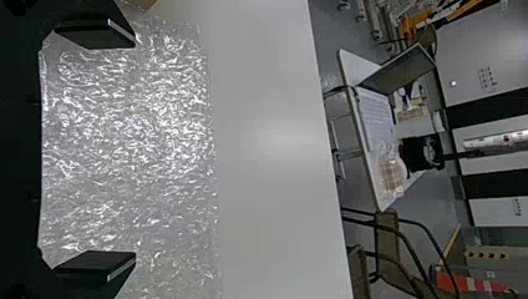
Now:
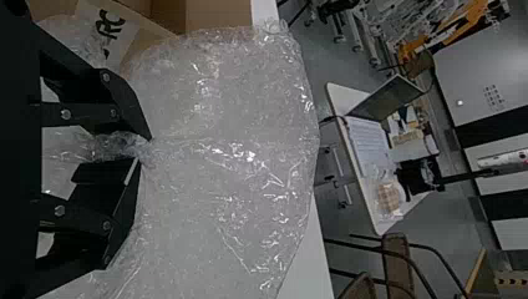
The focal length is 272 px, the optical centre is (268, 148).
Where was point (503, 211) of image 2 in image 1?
[480, 190]
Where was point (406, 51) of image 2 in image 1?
[408, 26]
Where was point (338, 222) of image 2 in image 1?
hidden
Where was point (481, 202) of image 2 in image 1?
[461, 182]
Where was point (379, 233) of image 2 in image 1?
[381, 209]
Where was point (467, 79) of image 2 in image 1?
[464, 59]
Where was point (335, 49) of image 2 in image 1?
[338, 17]
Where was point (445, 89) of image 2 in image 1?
[441, 68]
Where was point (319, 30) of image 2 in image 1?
out of view
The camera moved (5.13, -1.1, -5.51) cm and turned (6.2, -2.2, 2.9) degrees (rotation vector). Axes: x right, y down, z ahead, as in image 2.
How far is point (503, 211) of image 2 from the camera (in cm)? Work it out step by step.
Match in image 1: (480, 190)
Lens distortion: small
Without the rotation = (480, 190) rotated by (-6.2, 2.2, -2.9) degrees = (505, 211)
Shift in x = 505 - 503 = 2 px, too small to triangulate
Estimated depth ≈ 810.8 cm
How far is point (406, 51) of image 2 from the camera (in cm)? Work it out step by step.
Match in image 1: (408, 26)
Lens distortion: small
Without the rotation = (408, 26) rotated by (-6.2, 2.2, -2.9) degrees = (410, 51)
Shift in x = 410 - 406 = 4 px, too small to triangulate
Estimated depth ≈ 571.7 cm
